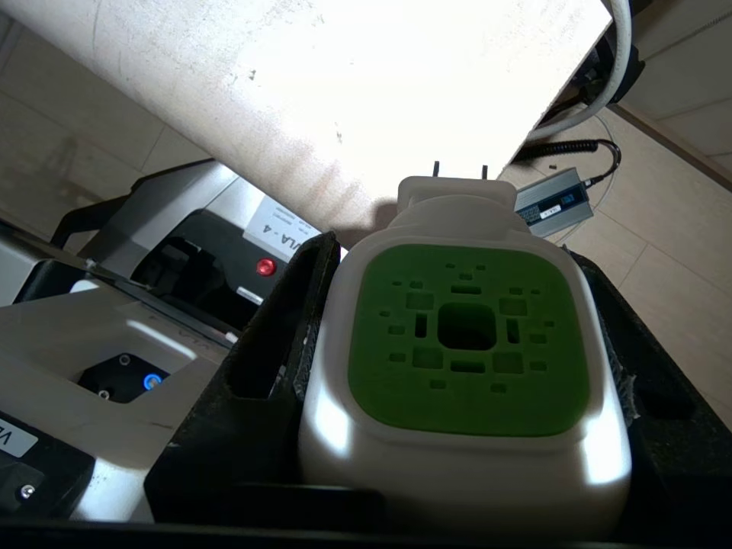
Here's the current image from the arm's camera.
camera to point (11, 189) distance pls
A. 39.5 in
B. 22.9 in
A.
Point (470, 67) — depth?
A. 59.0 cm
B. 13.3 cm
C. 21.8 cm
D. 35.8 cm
C.
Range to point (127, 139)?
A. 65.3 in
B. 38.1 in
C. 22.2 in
B.
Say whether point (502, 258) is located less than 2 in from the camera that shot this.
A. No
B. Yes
A.
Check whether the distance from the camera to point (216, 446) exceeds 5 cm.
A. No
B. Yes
B.
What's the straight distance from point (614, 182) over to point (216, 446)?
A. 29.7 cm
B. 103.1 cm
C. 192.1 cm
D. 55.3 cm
B.
